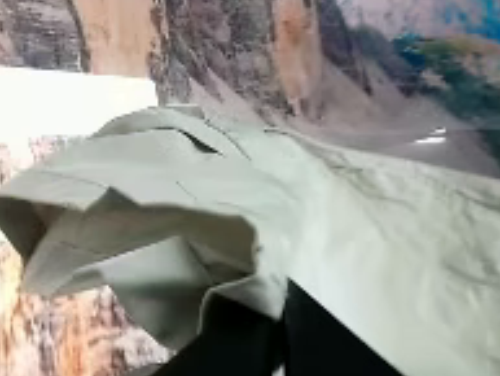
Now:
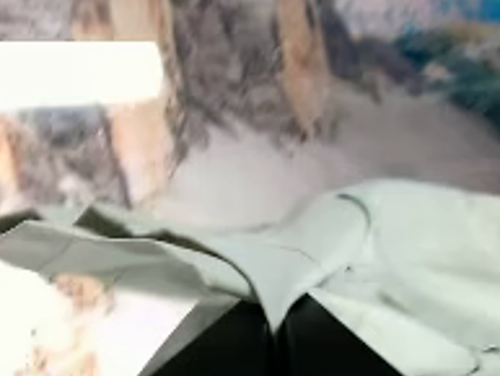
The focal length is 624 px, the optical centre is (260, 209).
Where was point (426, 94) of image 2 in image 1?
[418, 96]
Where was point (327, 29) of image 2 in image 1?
[323, 12]
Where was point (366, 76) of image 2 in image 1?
[360, 66]
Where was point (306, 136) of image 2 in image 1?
[292, 111]
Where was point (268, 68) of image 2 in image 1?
[258, 37]
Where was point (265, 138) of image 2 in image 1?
[249, 104]
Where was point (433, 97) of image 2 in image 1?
[426, 100]
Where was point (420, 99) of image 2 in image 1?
[412, 100]
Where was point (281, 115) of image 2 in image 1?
[267, 85]
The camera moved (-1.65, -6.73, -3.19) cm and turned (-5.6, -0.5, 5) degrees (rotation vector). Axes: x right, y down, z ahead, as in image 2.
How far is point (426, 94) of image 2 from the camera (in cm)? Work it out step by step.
Match in image 1: (418, 96)
Lens distortion: small
With the camera's turn undone = (418, 96) rotated by (5.6, 0.5, -5) degrees = (414, 17)
Disparity in y = 17 - 94 = -77 px
Pixels from centre = 17 - 209 = -192 px
Depth = (focal length * move down - pixels from centre * move ahead) / disparity = (624 * (-6.73) - (-192) * (-3.19)) / (-77) = (-4199.52 - 612.48) / (-77) = -4812 / (-77) = 62.5 cm
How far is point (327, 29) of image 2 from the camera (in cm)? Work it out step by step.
Match in image 1: (323, 12)
Lens distortion: small
With the camera's turn undone = (323, 12) rotated by (5.6, 0.5, -5) degrees = (310, -63)
Disparity in y = -63 - 29 = -92 px
Pixels from centre = -63 - 209 = -272 px
Depth = (focal length * move down - pixels from centre * move ahead) / disparity = (624 * (-6.73) - (-272) * (-3.19)) / (-92) = (-4199.52 - 867.68) / (-92) = -5067.2 / (-92) = 55.1 cm
